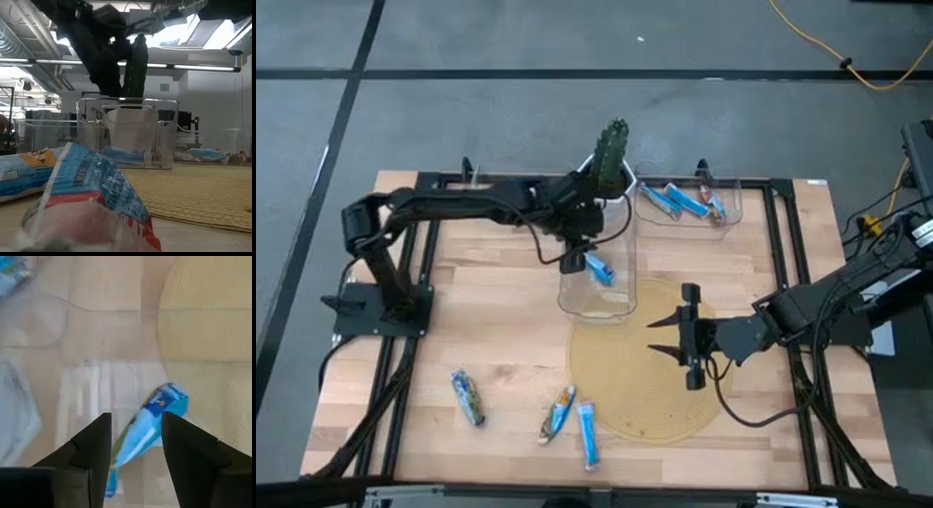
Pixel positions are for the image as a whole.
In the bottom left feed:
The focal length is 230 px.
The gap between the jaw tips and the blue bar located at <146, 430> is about 10 centimeters.
